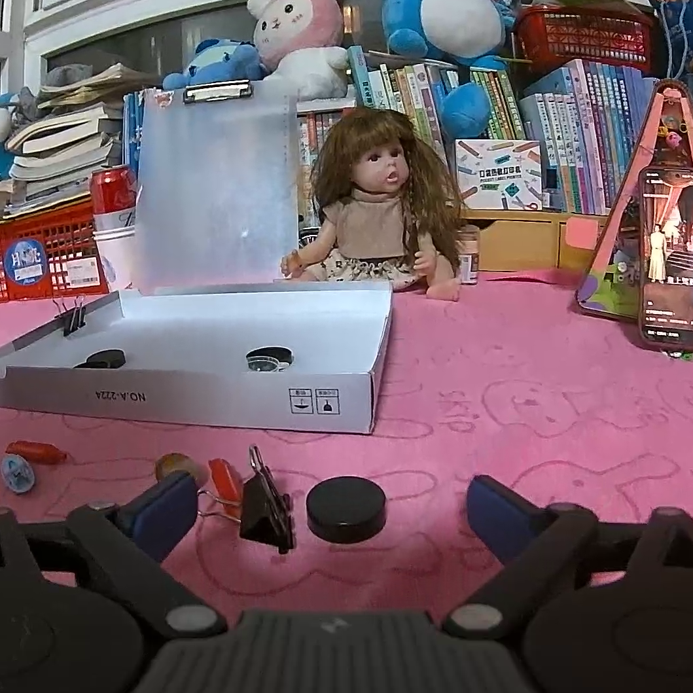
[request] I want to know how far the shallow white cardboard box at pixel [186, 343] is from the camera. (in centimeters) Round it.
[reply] Depth: 42 cm.
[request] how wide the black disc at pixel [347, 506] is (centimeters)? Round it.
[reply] I'd estimate 3 cm.
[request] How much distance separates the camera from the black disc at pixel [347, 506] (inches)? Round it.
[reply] Roughly 8 in from the viewpoint.
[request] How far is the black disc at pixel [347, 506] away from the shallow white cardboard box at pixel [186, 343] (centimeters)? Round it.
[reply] approx 27 cm
